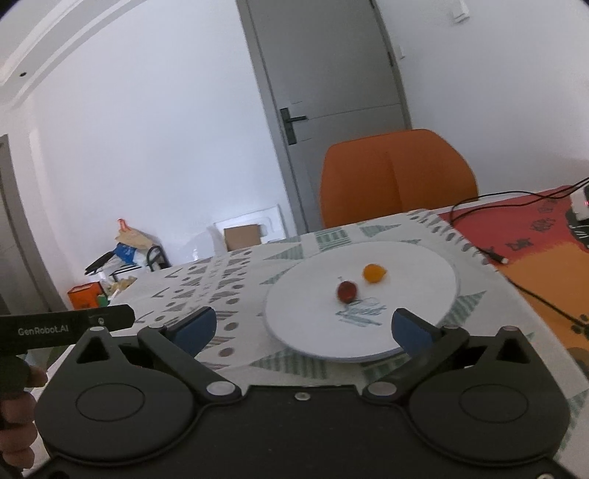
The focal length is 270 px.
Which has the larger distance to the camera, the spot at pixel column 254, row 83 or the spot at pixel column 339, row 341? spot at pixel column 254, row 83
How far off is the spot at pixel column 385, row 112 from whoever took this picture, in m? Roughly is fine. 1.6
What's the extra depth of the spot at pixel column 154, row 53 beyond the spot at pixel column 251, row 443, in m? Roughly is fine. 1.3
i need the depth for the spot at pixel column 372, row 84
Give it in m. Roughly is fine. 1.5
